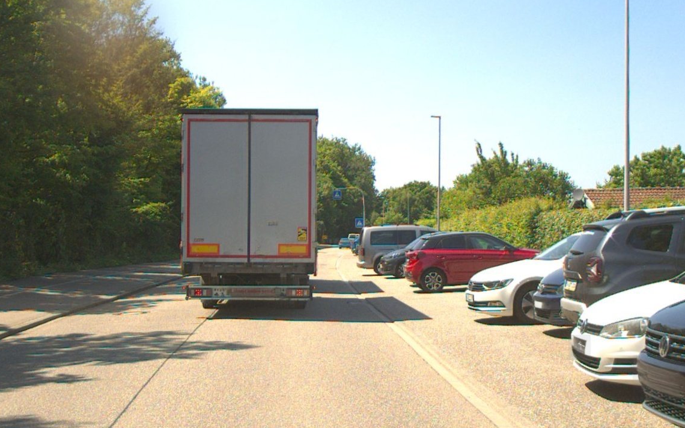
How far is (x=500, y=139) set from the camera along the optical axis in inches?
2348

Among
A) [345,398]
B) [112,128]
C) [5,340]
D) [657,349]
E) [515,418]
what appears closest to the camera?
[657,349]

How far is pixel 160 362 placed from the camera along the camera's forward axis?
1137 cm

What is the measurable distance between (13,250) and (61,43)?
25.5ft

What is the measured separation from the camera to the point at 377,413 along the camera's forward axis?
8406 millimetres

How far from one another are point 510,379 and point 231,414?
3.33m

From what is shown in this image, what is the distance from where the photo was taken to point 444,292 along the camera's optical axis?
2375cm

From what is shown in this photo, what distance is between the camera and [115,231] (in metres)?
50.4

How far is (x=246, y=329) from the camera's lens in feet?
50.0

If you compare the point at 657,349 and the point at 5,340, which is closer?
the point at 657,349

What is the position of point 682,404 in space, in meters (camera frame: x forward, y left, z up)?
(6.66, -2.30, -1.23)

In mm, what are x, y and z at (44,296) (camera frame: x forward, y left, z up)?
(23187, 7234, -1904)

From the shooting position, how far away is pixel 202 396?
8.95 m

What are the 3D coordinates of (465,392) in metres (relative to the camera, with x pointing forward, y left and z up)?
(9.58, -1.21, -1.68)

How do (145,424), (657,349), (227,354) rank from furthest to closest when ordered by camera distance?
(227,354) > (145,424) > (657,349)

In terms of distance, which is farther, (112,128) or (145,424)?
(112,128)

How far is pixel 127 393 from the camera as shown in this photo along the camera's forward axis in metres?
9.18

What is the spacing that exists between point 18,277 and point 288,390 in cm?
2363

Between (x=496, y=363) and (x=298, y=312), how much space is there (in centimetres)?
758

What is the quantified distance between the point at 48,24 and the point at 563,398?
80.3 feet

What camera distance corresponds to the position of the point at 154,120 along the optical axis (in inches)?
2281

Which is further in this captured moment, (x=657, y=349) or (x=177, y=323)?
(x=177, y=323)

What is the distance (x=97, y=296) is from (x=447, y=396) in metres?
16.5
